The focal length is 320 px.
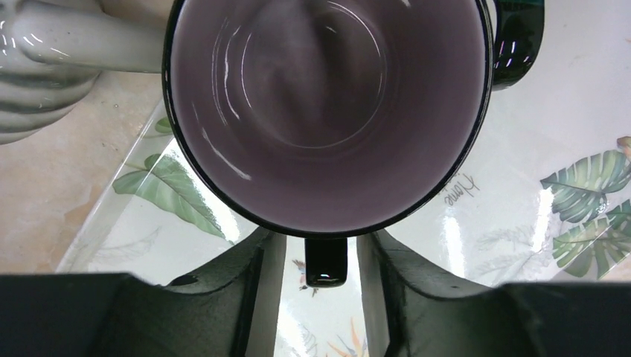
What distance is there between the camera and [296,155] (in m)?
0.120

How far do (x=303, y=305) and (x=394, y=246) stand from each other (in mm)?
146

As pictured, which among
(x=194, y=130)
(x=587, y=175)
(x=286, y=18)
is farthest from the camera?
(x=587, y=175)

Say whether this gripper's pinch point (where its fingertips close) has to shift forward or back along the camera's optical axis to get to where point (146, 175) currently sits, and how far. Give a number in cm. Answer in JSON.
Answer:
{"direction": "forward", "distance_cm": 2.7}

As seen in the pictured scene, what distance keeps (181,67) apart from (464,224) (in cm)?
19.7

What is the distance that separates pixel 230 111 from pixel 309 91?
0.034 m

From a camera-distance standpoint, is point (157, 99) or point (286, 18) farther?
point (157, 99)

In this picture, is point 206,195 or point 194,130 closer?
point 194,130

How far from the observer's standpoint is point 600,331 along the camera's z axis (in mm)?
31

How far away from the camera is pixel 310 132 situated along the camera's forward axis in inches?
4.93

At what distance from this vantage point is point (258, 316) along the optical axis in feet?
0.267

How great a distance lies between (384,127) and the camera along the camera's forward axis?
0.120m

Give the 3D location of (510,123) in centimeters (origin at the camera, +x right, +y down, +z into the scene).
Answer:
(11.4, -3.3, 19.2)

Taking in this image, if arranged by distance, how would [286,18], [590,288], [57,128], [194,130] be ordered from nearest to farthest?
1. [590,288]
2. [194,130]
3. [286,18]
4. [57,128]

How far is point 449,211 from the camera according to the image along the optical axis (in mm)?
210

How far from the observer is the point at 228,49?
10.0cm

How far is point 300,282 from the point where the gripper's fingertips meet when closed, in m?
0.086

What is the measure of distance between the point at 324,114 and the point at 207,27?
53 mm

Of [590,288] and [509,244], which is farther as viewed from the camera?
[509,244]

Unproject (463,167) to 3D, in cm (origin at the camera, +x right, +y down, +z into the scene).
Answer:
(8.9, -0.7, 19.9)

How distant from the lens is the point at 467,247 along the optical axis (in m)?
0.224

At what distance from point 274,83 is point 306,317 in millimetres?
175

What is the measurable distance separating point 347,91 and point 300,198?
0.156ft

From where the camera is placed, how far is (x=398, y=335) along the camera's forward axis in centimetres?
7.0

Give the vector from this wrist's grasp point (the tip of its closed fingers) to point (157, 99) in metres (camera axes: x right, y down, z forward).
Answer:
(-0.085, -0.061, 0.017)

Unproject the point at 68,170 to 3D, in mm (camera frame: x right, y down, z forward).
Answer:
(-139, -4, 175)

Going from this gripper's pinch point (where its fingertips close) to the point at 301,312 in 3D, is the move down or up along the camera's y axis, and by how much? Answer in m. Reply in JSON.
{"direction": "down", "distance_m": 0.075}
